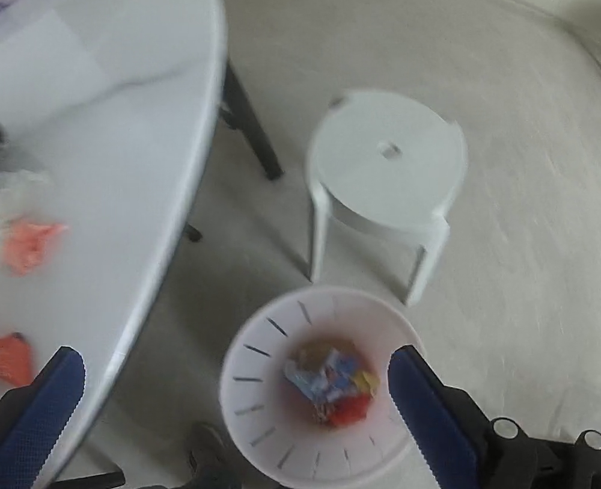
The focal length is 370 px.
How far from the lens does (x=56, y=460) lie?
20.0 cm

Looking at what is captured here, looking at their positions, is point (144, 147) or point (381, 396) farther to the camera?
point (381, 396)

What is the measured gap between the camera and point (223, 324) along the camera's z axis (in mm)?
993

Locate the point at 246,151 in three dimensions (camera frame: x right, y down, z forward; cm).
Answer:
(-17.1, -30.7, 118.4)

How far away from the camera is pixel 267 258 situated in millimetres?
1048

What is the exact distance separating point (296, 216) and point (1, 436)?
104.2 cm

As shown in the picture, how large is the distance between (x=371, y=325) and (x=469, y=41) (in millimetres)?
1375

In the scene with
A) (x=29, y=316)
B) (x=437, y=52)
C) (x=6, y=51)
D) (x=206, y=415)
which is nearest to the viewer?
(x=29, y=316)

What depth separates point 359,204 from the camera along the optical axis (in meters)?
0.599

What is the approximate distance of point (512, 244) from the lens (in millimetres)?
981

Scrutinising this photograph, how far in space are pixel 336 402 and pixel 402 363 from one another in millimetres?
528

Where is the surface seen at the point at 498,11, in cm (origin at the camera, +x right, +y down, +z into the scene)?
(101.3, -109.1, 133.8)

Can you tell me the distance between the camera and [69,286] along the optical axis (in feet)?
0.816

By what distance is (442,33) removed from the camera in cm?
130.3

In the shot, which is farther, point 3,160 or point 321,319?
point 321,319

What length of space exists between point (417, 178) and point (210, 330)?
0.689 m

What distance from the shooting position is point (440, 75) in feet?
4.006

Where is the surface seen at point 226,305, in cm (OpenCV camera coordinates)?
(-20.5, 17.2, 101.1)

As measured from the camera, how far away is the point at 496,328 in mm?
907

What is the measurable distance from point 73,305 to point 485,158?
119.9 cm

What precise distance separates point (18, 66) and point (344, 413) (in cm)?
76.6

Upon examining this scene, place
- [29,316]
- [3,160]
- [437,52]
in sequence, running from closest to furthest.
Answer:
1. [29,316]
2. [3,160]
3. [437,52]

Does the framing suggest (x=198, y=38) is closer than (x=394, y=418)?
Yes
